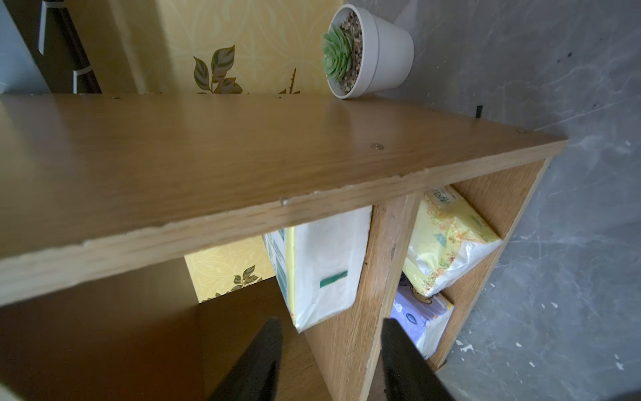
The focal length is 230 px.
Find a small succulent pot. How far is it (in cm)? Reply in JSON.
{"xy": [377, 67], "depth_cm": 26.3}
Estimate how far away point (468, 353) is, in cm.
29.8
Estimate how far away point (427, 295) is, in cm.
25.4
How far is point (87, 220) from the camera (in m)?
0.063
